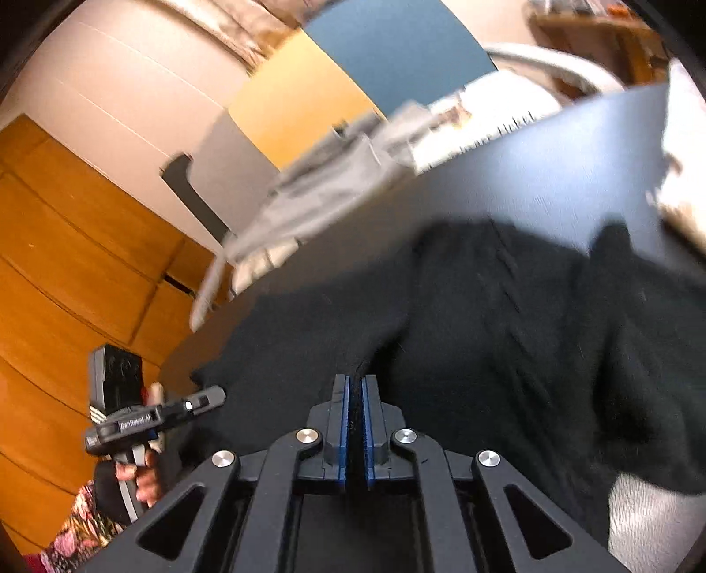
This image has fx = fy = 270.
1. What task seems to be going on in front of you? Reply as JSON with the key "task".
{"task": "handling a piece of dark fabric, possibly to fold or spread it out, alongside a person holding another gripper"}
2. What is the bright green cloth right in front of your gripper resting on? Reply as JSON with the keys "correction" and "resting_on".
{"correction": "the cloth is black, not bright green", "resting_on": "a dark, smooth surface like a tabletop"}
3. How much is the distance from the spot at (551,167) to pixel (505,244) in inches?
~4.1 in
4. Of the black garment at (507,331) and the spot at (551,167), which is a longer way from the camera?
the spot at (551,167)
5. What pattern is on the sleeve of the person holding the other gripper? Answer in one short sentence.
The sleeve has a colourful floral-looking print.
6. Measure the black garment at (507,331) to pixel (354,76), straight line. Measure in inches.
~30.5 in
